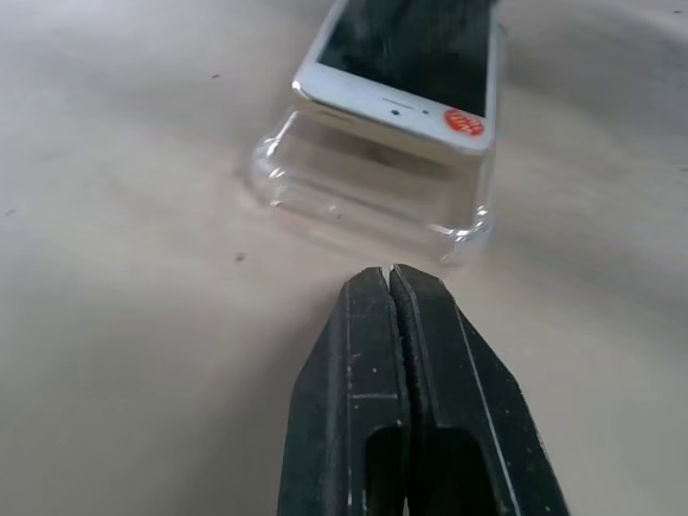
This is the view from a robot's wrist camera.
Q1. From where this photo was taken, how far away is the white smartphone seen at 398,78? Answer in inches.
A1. 4.8 in

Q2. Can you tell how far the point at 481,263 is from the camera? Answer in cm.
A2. 11.4 cm

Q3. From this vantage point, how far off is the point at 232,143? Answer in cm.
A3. 12.1 cm

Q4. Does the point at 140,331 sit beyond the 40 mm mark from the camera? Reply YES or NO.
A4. YES

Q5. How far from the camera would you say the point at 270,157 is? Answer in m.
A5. 0.119 m

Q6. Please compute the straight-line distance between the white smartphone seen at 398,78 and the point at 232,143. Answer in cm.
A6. 4.6 cm

